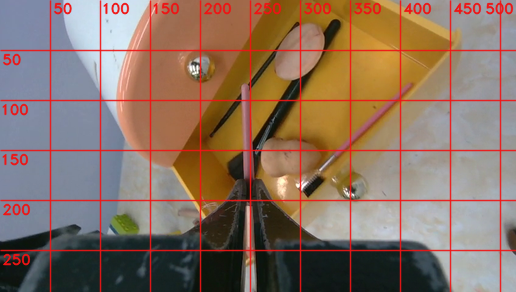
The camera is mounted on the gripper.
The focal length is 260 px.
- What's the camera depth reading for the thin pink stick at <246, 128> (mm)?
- I'd estimate 152 mm.
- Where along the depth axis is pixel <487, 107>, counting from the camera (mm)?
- Close to 261 mm.
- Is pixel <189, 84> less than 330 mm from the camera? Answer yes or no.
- Yes
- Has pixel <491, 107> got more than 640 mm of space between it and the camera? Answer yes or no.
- No
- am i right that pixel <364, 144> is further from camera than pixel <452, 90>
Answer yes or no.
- No
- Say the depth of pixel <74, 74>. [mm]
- Somewhere near 584 mm.
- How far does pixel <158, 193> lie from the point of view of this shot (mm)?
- 549 mm from the camera.
